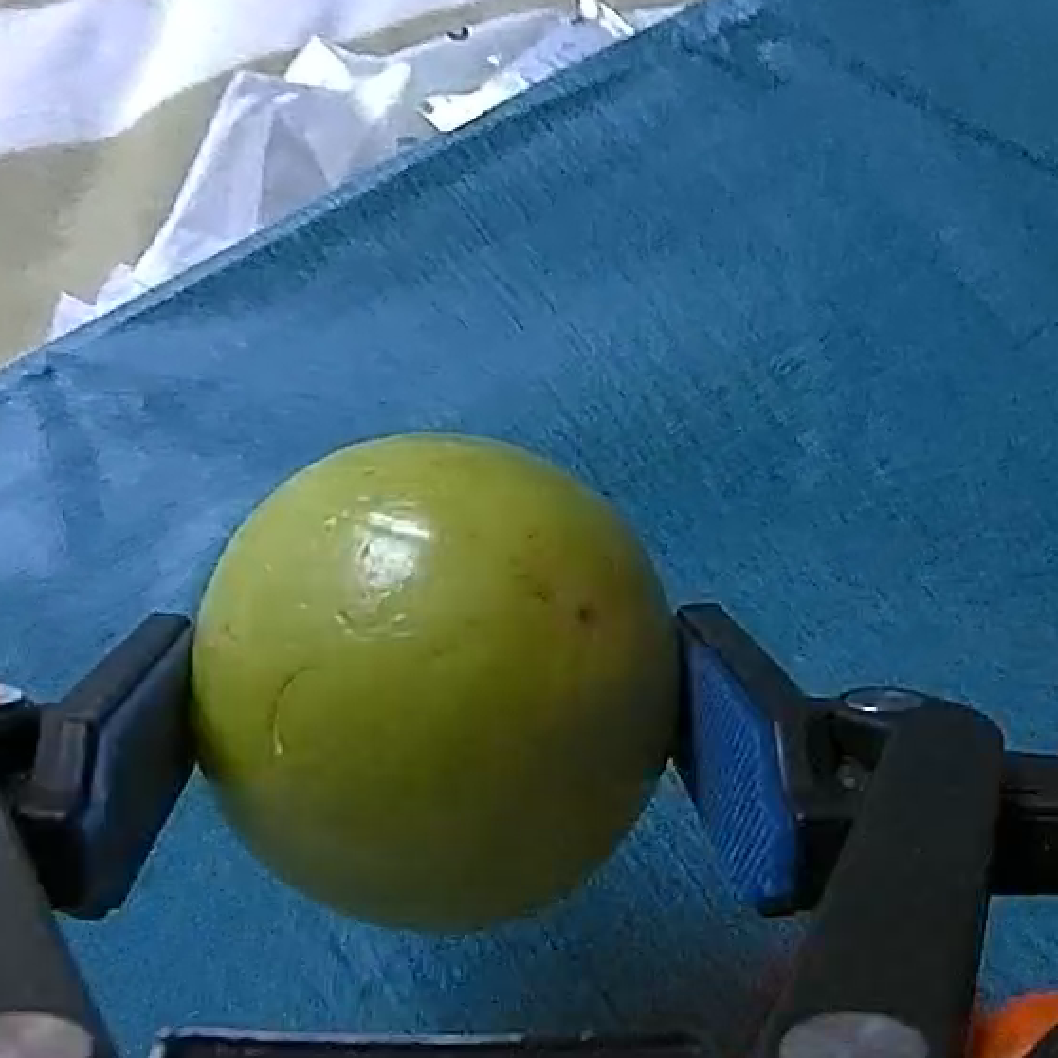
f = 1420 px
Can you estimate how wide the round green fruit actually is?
4.8 centimetres.
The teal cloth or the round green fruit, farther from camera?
The teal cloth.
